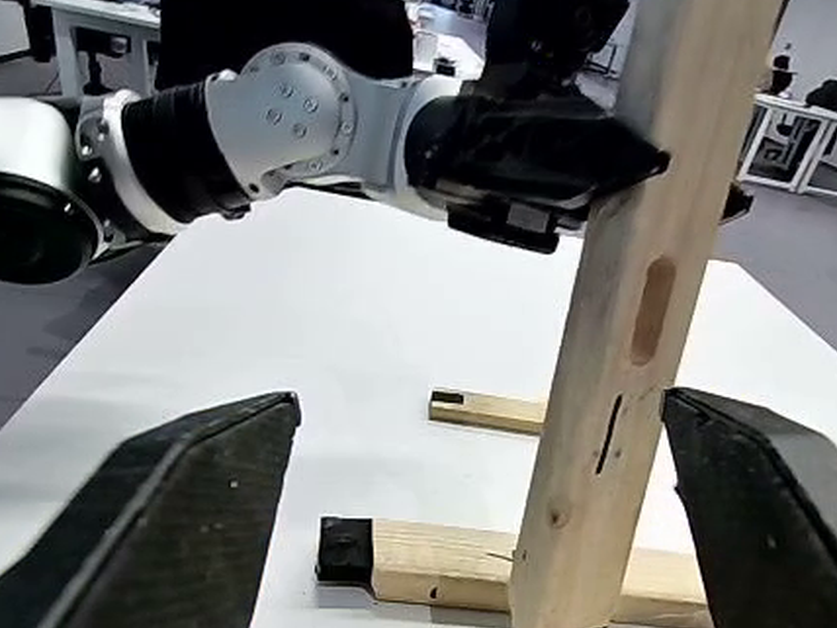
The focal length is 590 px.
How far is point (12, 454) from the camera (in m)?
0.32
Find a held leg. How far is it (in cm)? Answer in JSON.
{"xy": [640, 269], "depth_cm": 17.3}
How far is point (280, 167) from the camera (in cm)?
29.5
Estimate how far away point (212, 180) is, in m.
0.30
